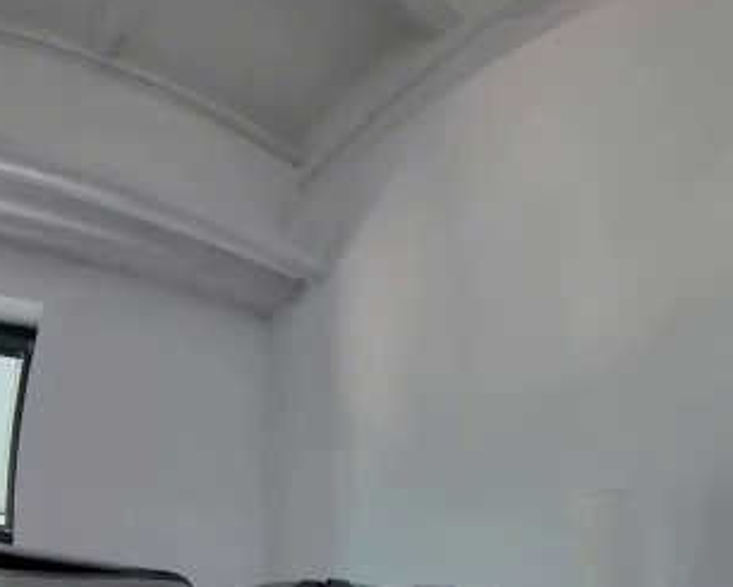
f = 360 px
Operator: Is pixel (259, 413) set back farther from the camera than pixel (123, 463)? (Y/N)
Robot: Y
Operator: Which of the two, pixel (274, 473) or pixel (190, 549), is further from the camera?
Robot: Pixel (274, 473)
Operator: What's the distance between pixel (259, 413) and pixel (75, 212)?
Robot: 1166 mm
